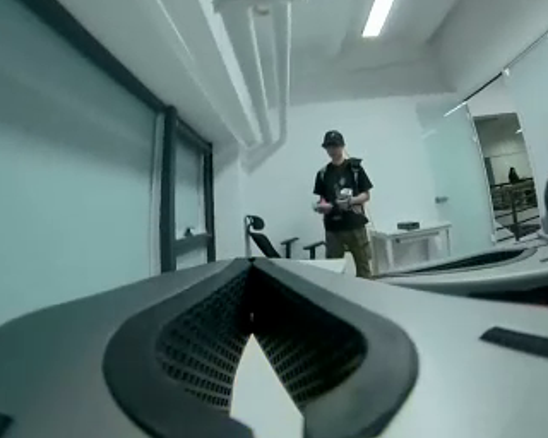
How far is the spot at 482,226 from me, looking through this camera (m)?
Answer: 2.96 m
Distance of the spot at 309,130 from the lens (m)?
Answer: 3.18 m
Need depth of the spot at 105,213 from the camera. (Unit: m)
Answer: 0.96 m
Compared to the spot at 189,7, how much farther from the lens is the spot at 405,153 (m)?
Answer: 2.28 m
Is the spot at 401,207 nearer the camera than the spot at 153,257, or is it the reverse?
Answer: the spot at 153,257
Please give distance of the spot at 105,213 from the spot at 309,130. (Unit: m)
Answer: 2.74 m
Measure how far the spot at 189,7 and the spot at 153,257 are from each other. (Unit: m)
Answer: 1.28 m
